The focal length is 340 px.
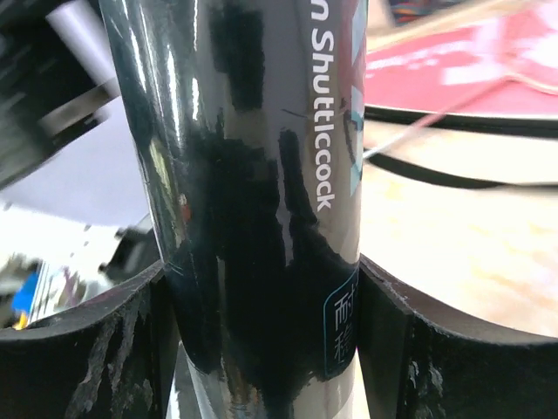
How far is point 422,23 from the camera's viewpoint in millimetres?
515

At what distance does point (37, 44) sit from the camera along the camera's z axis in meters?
0.15

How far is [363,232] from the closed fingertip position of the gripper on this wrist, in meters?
0.28

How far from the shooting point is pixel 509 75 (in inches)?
14.83

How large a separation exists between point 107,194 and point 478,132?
26.10 inches

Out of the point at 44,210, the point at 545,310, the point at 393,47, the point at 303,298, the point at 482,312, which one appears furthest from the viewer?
the point at 44,210

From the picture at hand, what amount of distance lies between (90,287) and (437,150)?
0.72 metres

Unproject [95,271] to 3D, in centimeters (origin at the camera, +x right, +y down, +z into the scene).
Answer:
(-21.8, 7.0, 40.3)

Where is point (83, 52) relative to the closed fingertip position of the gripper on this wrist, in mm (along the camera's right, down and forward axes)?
(-93, -99, 17)

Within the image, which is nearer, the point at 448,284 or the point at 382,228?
the point at 448,284

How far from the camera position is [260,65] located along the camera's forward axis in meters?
0.07

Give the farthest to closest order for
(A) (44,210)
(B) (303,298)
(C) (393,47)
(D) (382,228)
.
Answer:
(A) (44,210), (C) (393,47), (D) (382,228), (B) (303,298)

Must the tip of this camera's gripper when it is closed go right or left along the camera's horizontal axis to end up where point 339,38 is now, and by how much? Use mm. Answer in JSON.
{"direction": "right", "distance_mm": 17}

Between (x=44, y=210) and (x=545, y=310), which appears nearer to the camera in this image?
(x=545, y=310)

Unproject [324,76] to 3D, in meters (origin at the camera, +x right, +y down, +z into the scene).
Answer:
(0.010, -0.030, 0.075)

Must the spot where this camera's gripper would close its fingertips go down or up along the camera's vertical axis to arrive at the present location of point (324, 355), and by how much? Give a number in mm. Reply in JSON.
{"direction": "down", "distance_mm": 22}

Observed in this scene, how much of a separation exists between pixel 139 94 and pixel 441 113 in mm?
409

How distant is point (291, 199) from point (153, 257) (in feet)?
1.23

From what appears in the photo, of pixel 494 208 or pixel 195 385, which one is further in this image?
pixel 494 208

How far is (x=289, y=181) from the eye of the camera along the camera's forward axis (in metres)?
0.08

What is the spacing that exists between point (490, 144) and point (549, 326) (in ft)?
0.64

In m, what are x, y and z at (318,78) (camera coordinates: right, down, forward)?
(0.009, -0.029, 0.075)

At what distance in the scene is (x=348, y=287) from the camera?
98mm

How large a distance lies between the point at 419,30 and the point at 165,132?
0.57 meters

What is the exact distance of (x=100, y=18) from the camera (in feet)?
0.54

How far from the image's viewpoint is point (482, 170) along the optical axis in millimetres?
357

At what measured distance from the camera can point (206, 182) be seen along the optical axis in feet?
0.26
